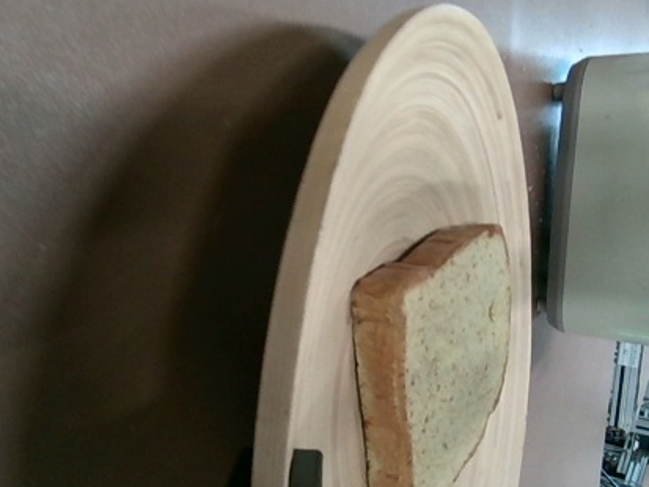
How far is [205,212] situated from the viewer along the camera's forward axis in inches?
7.13

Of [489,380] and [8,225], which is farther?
[489,380]

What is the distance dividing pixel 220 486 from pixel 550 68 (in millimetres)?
457

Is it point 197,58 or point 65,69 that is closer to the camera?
point 65,69

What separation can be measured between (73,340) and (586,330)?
1.622ft

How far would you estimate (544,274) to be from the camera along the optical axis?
22.43 inches

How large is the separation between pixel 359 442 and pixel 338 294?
0.064 meters

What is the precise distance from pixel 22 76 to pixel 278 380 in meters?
0.085

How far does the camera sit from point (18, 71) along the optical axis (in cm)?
13.0

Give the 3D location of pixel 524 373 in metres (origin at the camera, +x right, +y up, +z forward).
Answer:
(0.127, -0.083, 0.384)

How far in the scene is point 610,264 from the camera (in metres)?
0.506

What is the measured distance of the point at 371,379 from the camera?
22.1 centimetres

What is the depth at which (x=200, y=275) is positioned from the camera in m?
0.181

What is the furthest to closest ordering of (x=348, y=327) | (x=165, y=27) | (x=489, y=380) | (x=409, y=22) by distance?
(x=489, y=380) → (x=348, y=327) → (x=409, y=22) → (x=165, y=27)

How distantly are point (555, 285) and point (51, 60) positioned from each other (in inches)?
19.34

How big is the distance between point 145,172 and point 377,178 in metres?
0.086

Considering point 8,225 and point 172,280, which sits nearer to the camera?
point 8,225

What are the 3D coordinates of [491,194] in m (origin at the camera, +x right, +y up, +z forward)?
(0.084, 0.025, 0.312)

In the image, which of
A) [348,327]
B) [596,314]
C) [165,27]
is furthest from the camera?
[596,314]

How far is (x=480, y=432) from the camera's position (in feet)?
0.964

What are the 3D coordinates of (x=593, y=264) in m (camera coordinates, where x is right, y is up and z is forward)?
(0.226, -0.018, 0.514)

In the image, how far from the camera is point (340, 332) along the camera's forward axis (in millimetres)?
210

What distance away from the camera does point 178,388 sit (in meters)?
0.177
